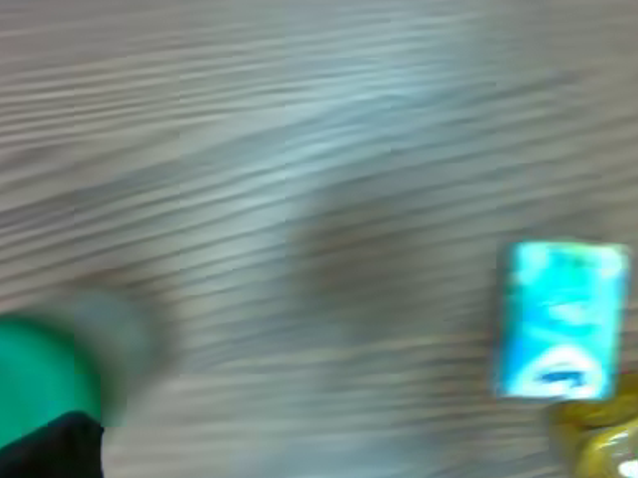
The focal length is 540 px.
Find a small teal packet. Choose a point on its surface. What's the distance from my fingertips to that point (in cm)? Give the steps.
Where the fingertips would meet: pixel (385, 442), depth ≈ 9.5 cm
Small teal packet: pixel (567, 276), depth ≈ 24.1 cm
Ahead = object depth − fingertip depth = 24.1 − 9.5 = 14.6 cm
Right of the fingertips ≈ 8.2 cm
Down from the fingertips ≈ -2.1 cm
Total distance = √(ahead² + right² + down²) = √(14.6² + 8.2² + (-2.1)²) = 16.9 cm
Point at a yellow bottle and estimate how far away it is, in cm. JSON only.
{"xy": [597, 427], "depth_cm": 25.5}
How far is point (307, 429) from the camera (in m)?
0.274
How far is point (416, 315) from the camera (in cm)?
26.9
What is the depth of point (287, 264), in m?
0.264
